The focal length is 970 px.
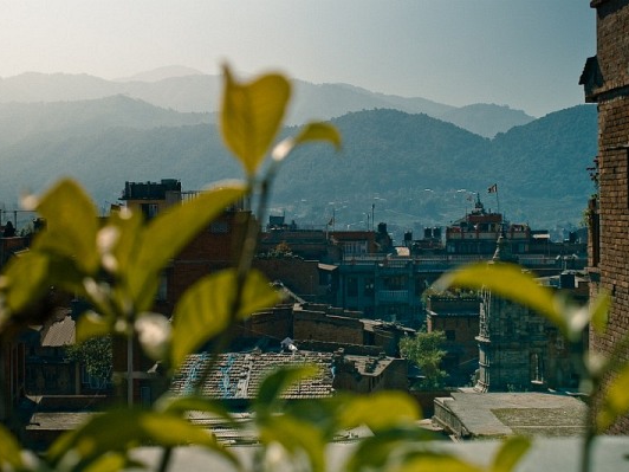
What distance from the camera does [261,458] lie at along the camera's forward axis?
2.85 feet

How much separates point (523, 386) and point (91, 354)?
1542cm

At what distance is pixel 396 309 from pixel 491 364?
28139 mm

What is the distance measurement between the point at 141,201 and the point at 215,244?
678 cm

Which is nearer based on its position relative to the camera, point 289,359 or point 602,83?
point 602,83

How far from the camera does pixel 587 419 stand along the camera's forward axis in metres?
0.84

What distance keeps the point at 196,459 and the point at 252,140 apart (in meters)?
0.60

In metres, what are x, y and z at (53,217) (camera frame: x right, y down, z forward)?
(-0.22, -0.02, 0.83)

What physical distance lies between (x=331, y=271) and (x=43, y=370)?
1192 inches

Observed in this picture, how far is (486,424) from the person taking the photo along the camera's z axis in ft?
72.3

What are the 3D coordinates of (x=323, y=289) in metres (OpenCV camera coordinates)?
(0.49, 2.94, 53.60)

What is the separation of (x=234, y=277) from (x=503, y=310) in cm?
3528

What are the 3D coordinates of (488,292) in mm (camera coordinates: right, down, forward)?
(6236, 2029, 34695)

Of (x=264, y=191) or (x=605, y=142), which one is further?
(x=605, y=142)

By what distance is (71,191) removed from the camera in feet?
2.69

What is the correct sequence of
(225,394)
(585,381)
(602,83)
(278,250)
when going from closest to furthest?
(585,381) < (602,83) < (225,394) < (278,250)

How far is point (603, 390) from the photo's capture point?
9337 mm

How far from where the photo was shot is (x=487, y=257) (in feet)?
223

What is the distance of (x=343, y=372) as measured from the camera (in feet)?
84.0

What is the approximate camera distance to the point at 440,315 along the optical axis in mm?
46851

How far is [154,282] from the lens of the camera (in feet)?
2.80

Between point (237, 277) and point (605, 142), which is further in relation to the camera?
point (605, 142)

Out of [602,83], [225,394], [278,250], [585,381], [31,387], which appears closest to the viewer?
[585,381]
